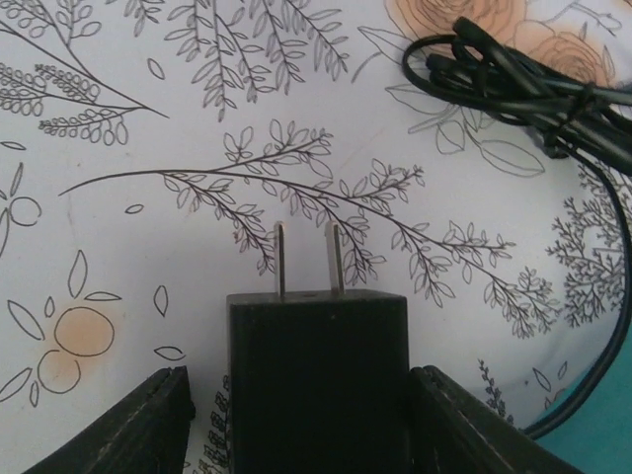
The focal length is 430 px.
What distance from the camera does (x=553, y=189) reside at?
0.123 meters

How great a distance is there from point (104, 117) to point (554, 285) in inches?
4.91

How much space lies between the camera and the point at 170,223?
0.322 feet

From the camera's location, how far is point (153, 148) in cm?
9.8

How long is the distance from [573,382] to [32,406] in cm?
13.7

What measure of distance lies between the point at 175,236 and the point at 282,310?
0.033m

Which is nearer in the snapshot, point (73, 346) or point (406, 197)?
point (73, 346)

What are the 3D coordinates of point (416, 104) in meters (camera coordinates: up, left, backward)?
(0.035, -0.026, -0.115)

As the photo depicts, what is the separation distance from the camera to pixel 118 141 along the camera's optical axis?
3.79 inches

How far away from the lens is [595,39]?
0.426ft

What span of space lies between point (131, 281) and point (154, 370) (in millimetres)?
21

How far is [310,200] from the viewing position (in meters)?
0.106

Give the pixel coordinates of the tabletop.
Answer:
[17,128]

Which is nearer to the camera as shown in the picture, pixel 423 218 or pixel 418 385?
pixel 418 385

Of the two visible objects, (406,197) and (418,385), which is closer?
(418,385)

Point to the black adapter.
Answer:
(318, 385)

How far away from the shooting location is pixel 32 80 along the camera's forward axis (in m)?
0.092

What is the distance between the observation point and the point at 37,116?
0.092m

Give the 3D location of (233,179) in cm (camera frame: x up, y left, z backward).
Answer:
(1.4, 2.0, -10.2)
